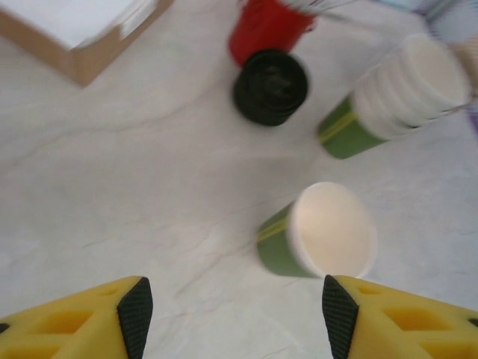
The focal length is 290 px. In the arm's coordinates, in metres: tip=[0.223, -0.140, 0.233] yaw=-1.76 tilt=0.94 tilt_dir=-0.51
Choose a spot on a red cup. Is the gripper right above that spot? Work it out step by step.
Red cup: pixel (265, 26)
Going straight down, the gripper lands at: (143, 304)
Error right in the image ≈ 0.096 m
Error up in the image ≈ 0.318 m
Image right, in the arm's axes = (cos(yaw), sin(yaw)) = (cos(-1.76), sin(-1.76)) = (-0.188, -0.982)
Image up, in the arm's axes = (-sin(yaw), cos(yaw)) = (0.982, -0.188)
Move = error right · image right + error up · image up = 0.096 · (-0.188, -0.982) + 0.318 · (0.982, -0.188) = (0.294, -0.154) m
Target = tip + move = (0.223, -0.140) + (0.294, -0.154) = (0.517, -0.294) m
Distance to move = √(0.294² + (-0.154)²) = 0.332 m
Lined up (within 0.02 m)? 0.332 ≥ 0.02, so no
